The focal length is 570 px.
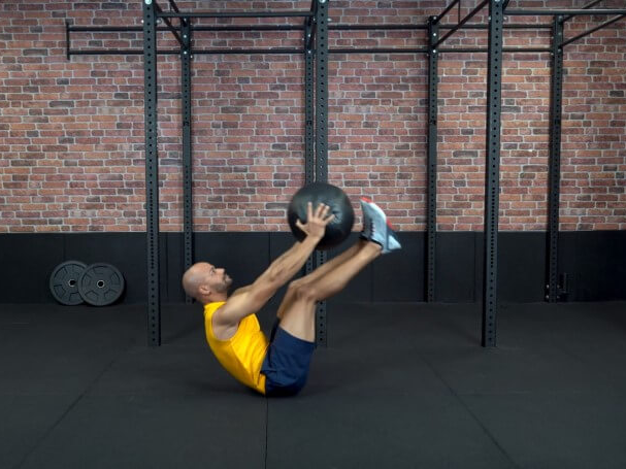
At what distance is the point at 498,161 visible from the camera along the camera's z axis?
4.28 m

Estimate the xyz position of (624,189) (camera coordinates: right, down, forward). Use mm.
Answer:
(3231, -472, 6089)

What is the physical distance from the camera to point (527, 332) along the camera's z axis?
4.85m

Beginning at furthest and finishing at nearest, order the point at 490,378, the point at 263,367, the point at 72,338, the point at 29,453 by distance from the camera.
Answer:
the point at 72,338 → the point at 490,378 → the point at 263,367 → the point at 29,453

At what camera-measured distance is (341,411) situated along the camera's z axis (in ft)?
10.1

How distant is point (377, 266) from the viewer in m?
5.99

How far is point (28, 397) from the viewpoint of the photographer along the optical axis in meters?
3.25

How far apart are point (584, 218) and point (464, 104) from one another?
1730mm

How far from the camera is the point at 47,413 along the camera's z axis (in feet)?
9.84

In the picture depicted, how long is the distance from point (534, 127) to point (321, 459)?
15.3ft

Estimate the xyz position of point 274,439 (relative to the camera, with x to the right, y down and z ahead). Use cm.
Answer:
(-18, 98, 271)

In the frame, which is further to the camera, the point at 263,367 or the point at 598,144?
the point at 598,144

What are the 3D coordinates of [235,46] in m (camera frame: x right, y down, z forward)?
(-0.80, -1.93, 5.81)

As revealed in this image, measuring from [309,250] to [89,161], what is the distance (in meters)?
3.86

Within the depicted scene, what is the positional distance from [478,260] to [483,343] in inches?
70.3

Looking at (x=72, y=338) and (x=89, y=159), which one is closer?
(x=72, y=338)

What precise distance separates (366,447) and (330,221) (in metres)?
1.09

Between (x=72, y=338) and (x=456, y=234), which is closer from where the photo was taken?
(x=72, y=338)

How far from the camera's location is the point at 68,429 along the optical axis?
9.18ft

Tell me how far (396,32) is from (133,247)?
3532 millimetres

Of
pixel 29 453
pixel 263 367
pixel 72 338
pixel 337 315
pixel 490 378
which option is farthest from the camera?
pixel 337 315

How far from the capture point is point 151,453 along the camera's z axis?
255 centimetres

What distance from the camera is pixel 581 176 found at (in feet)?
19.9
